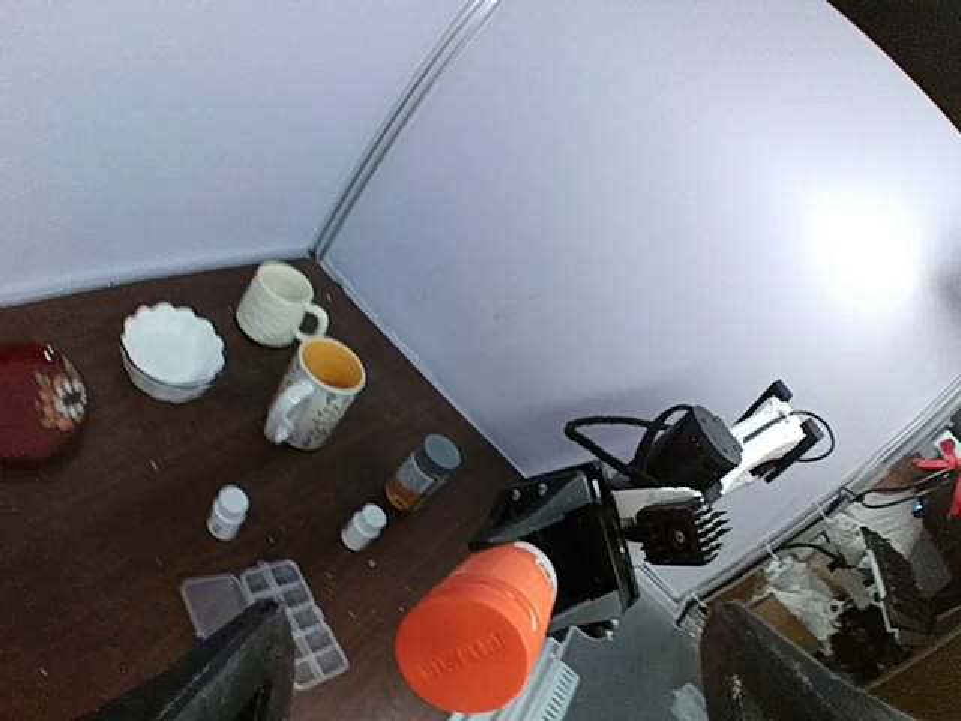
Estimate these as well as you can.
Find the depth of the orange bottle @ [472, 639]. ~16.7 cm
How much length does the cream mug @ [311, 412] have? ~13.9 cm
Which is the far one, the cream mug @ [311, 412] or the white bottle @ [228, 514]? the cream mug
